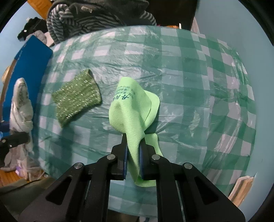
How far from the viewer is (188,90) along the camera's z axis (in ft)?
0.48

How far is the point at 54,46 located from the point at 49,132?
0.31 meters

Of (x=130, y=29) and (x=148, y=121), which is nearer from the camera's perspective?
(x=148, y=121)

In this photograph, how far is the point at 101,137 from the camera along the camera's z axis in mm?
159

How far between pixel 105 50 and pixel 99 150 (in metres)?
0.19

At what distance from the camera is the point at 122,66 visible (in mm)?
175

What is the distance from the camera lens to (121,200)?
0.13 m

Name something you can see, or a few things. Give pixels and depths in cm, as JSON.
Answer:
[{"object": "green-and-white checked plastic table cover", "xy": [188, 72], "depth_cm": 15.1}, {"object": "lime-green microfibre cloth", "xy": [131, 109], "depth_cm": 10.8}]

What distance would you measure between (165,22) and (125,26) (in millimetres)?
840

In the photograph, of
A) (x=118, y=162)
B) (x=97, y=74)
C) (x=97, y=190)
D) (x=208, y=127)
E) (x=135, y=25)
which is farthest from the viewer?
(x=135, y=25)

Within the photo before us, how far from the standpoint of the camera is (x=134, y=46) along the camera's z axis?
18.0cm

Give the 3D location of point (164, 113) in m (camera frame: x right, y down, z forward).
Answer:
(0.046, 0.004, 0.148)

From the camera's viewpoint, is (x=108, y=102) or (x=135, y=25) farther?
(x=135, y=25)

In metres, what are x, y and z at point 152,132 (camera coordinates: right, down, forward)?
(0.028, 0.032, 0.146)

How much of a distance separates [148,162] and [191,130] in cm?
9.4

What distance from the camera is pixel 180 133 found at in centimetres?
13.7

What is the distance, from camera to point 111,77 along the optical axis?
175 mm

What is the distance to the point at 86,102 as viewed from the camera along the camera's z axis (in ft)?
0.54
